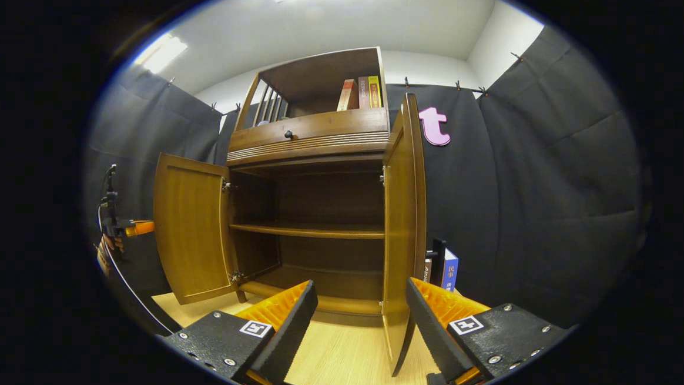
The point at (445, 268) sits 46 cm from the camera.
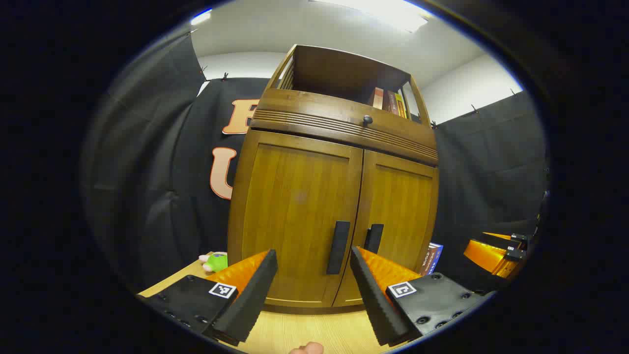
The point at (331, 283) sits 31 cm from the camera.
